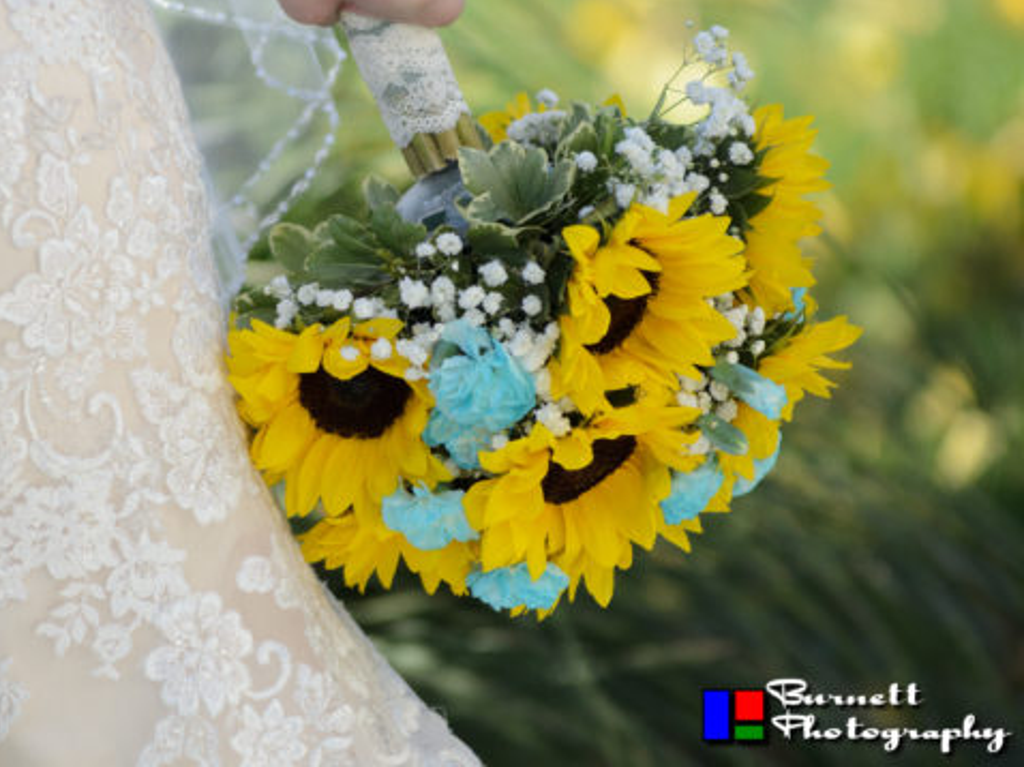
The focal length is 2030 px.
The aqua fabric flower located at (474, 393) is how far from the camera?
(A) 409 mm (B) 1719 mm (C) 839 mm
(C)
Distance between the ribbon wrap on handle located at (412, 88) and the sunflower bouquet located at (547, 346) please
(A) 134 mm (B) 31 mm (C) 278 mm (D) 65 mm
(A)
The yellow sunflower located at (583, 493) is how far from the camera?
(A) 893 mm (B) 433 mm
(A)
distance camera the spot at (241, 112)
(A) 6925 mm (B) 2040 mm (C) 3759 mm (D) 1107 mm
(D)
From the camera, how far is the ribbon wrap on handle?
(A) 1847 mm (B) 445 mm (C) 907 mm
(C)
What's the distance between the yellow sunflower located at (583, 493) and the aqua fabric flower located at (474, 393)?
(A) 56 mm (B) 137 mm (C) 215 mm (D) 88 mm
(D)
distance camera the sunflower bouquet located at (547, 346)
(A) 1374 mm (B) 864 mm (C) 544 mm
(B)
